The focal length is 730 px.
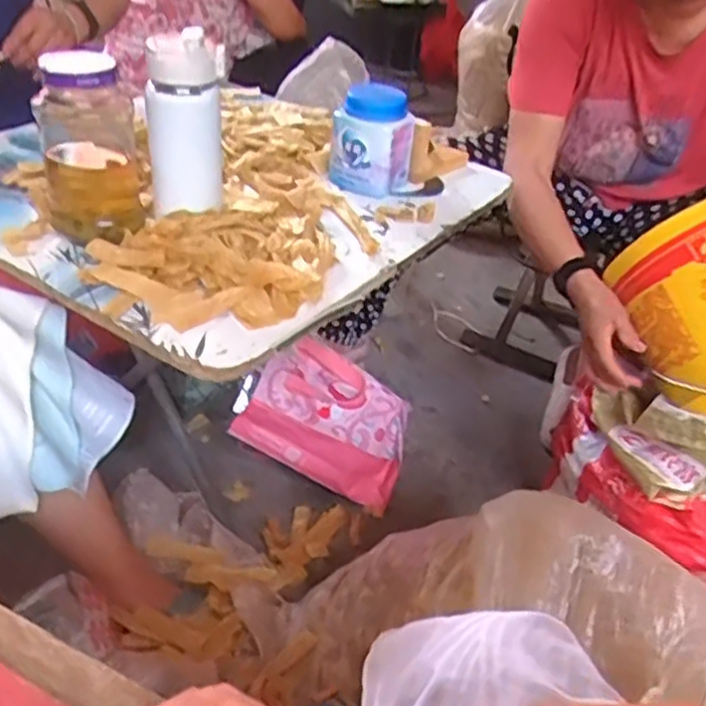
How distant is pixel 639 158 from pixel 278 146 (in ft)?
1.772

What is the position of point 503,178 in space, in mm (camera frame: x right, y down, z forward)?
(206, -238, 995)

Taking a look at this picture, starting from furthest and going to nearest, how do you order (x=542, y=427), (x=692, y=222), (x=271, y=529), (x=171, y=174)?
(x=542, y=427)
(x=271, y=529)
(x=692, y=222)
(x=171, y=174)

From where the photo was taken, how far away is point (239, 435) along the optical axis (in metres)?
1.100

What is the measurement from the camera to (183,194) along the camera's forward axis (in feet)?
2.466

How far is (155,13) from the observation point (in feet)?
5.230

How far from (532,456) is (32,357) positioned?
2.791ft

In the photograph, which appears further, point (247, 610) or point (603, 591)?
point (247, 610)

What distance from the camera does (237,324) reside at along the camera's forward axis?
664mm

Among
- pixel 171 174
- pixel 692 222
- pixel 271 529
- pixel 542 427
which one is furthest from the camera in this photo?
pixel 542 427

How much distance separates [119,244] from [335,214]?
0.815 feet

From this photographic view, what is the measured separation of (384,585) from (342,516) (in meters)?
0.267

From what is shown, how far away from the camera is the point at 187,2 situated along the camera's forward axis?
160.1cm

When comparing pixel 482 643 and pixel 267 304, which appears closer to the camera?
pixel 482 643

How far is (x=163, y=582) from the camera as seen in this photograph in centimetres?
90.5

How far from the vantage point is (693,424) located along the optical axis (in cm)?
80.2

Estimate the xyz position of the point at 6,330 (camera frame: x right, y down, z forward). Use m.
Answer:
(-0.338, -0.022, 0.713)

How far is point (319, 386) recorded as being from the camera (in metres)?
1.129

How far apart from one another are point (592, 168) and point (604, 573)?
25.85 inches

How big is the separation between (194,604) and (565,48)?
2.808 ft

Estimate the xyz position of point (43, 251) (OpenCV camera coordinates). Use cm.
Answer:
(-30.9, -10.2, 72.8)

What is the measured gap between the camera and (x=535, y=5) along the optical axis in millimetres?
1005

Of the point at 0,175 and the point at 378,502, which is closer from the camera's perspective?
the point at 0,175
